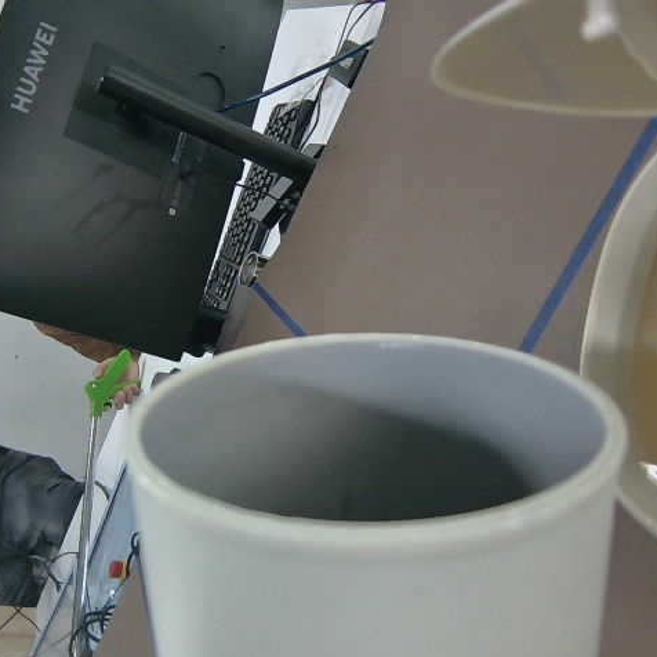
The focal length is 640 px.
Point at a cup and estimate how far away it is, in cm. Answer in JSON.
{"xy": [358, 497], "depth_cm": 15.5}
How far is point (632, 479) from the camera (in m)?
0.17
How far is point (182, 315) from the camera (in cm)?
81.2
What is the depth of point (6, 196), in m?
0.70
